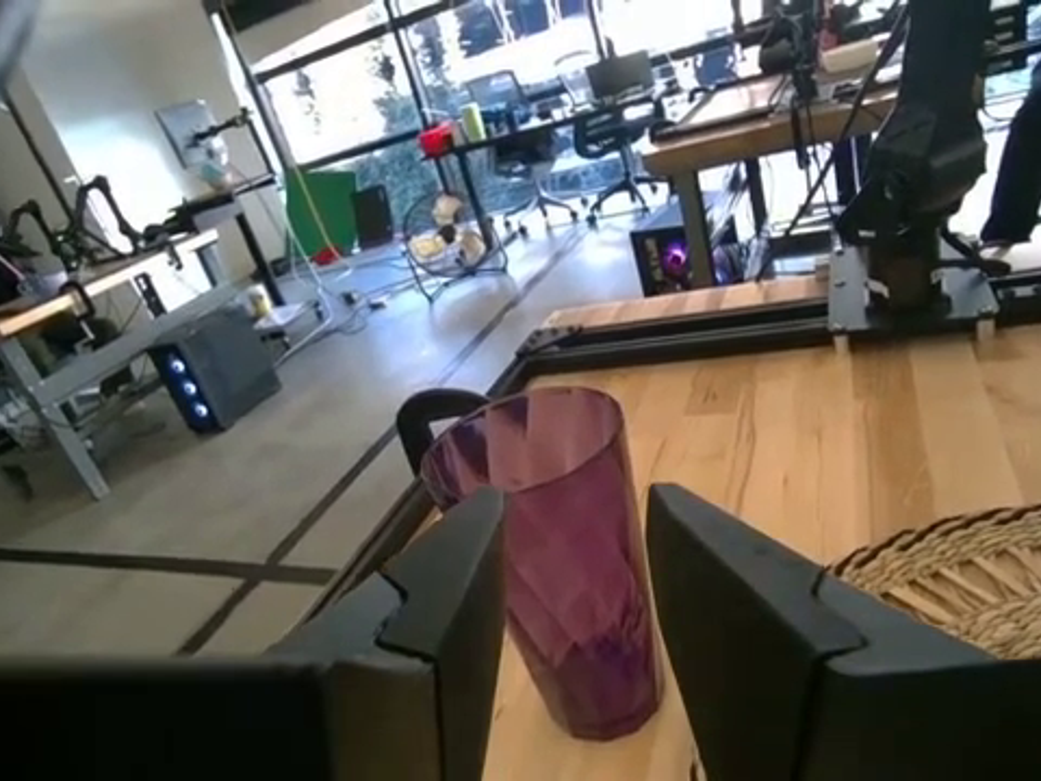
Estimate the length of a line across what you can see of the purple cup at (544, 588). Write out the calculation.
Physical size ≈ 16.6 cm
Edge pixels: (516, 396), (565, 729)
Size in pixels = √((565 − 516)² + (729 − 396)²) = 337 px
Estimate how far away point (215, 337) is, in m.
3.299
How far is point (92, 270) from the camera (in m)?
3.244
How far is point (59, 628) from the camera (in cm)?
214.8
